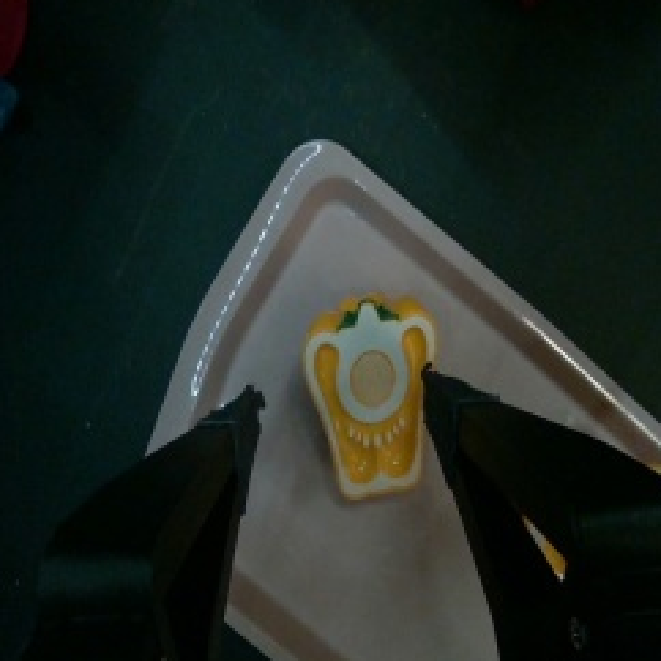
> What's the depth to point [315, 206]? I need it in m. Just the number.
0.174
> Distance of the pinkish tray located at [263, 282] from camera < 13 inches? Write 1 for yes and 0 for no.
1
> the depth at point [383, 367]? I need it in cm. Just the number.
15.6
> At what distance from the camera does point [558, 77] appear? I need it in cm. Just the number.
17.1
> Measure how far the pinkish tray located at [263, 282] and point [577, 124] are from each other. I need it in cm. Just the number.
13.6
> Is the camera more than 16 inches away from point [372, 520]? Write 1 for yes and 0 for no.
0
